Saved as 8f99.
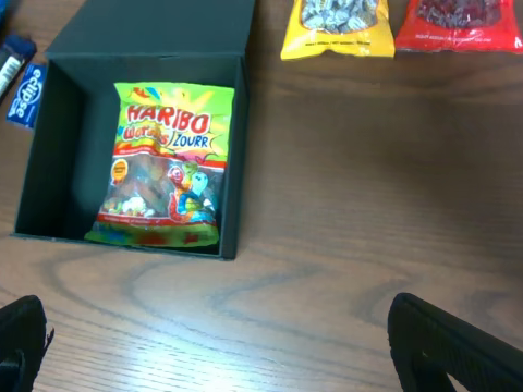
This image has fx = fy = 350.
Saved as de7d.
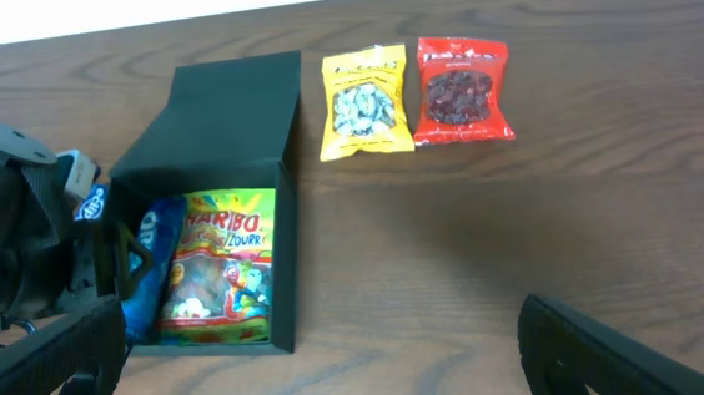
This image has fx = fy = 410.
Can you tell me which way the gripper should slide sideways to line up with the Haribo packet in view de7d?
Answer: left
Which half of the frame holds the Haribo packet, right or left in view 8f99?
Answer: right
